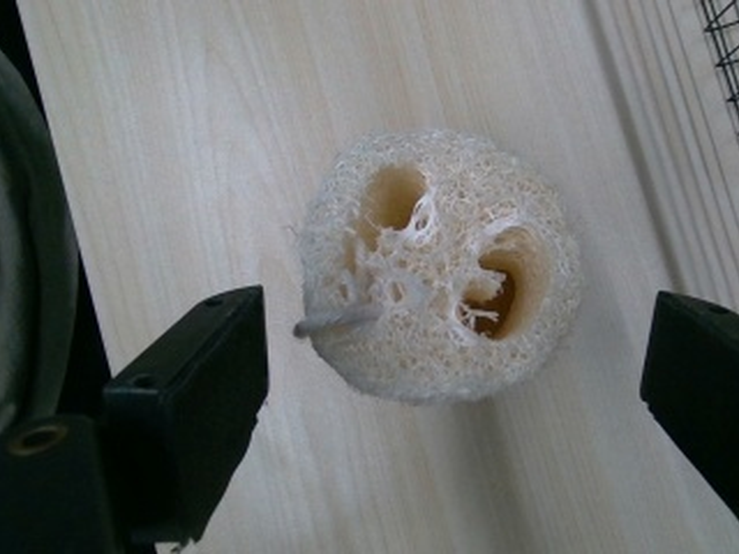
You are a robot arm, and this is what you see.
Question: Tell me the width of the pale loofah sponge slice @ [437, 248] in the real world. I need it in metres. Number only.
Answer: 0.056

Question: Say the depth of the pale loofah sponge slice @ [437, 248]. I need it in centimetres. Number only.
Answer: 10.4

